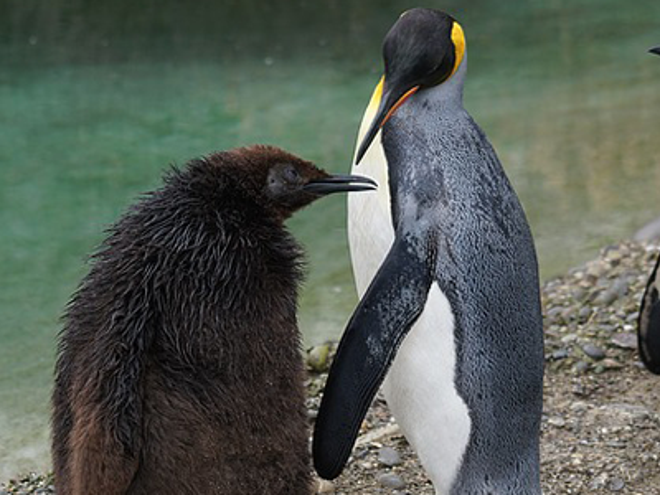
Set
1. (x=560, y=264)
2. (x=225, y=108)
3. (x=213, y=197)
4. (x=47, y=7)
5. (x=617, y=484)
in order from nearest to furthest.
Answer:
(x=213, y=197) → (x=617, y=484) → (x=560, y=264) → (x=225, y=108) → (x=47, y=7)

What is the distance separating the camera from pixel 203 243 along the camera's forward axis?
4735 millimetres

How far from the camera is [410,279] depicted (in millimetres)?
5105

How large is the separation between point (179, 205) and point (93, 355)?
1.22ft

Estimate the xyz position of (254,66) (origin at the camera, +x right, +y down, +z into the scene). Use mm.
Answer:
(-450, -1083, 15783)

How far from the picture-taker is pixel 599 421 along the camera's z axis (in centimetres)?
709

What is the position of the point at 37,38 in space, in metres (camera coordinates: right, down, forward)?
(-1.91, -1.36, 17.21)

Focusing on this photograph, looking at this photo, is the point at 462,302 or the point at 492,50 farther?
the point at 492,50

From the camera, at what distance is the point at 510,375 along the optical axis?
5362 mm

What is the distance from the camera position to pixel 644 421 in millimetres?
7078

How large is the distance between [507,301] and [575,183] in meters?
6.27

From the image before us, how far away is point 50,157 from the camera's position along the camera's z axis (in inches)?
502

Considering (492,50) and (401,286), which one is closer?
(401,286)

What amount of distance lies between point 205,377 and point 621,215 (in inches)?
246

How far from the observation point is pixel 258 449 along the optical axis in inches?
189

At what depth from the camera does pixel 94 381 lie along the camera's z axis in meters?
4.53

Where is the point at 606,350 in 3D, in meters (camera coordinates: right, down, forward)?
(0.85, 0.32, 8.08)

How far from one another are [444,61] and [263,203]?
0.59 metres

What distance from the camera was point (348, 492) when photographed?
6.49m

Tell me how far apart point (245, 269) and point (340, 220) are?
5977 mm

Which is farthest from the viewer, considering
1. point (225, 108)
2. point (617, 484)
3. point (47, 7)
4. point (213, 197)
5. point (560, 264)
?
point (47, 7)

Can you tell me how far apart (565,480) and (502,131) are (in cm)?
664

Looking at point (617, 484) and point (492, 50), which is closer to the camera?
point (617, 484)
